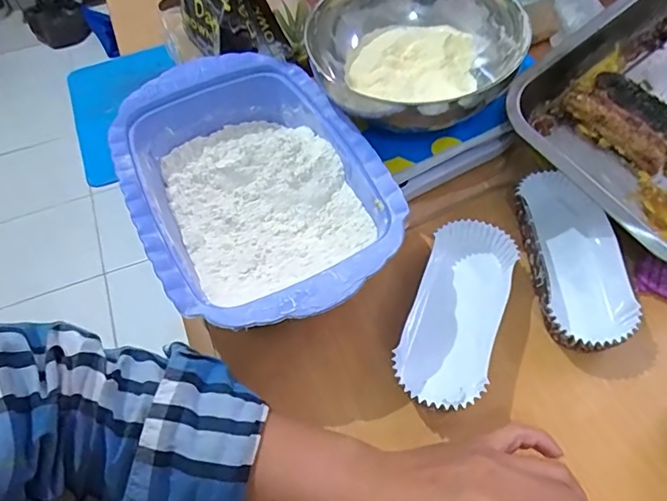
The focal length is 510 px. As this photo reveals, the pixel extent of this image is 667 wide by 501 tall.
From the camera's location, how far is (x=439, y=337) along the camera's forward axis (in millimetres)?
368

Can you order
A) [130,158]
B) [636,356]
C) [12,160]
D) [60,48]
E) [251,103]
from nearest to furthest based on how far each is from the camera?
[636,356] < [130,158] < [251,103] < [12,160] < [60,48]

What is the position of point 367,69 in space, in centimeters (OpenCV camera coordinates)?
(3.0, -15.7, 43.7)

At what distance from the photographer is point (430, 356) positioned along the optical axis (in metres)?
0.358

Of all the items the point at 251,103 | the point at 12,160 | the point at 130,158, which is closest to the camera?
the point at 130,158

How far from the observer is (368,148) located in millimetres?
387

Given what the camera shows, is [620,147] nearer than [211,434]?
No

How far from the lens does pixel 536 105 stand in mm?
426

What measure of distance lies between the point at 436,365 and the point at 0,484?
25.9 cm

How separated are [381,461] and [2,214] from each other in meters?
1.540

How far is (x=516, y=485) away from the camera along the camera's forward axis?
0.249m

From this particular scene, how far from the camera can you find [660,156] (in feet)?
1.272

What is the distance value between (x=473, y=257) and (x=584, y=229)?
93mm

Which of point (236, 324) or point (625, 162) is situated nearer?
point (236, 324)

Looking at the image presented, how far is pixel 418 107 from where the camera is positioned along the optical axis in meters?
0.365

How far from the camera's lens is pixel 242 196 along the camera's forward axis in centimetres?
42.7

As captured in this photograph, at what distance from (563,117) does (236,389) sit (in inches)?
13.52

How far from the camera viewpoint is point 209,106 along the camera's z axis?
1.492ft

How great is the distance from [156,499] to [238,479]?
4.5 cm

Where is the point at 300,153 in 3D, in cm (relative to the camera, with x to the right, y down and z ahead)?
(-2.7, -8.0, 41.6)

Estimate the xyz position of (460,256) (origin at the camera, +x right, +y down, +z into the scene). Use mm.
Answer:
(102, 5, 405)

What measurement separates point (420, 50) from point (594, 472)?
1.170 ft

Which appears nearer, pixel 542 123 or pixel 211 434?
pixel 211 434
